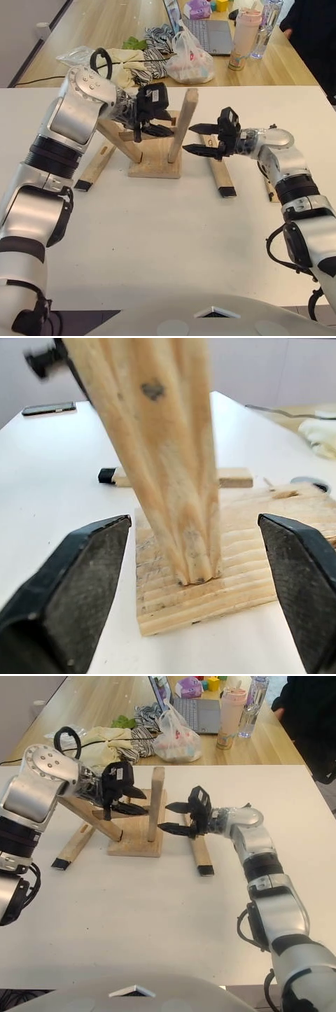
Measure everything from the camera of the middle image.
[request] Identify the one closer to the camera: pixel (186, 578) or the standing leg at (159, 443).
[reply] the standing leg at (159, 443)
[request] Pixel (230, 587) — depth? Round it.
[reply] approximately 15 centimeters
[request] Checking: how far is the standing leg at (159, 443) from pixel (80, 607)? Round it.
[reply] approximately 6 centimeters
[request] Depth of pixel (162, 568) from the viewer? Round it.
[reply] approximately 17 centimeters
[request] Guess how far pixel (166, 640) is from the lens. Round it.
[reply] approximately 15 centimeters
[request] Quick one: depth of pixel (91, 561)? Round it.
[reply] approximately 7 centimeters
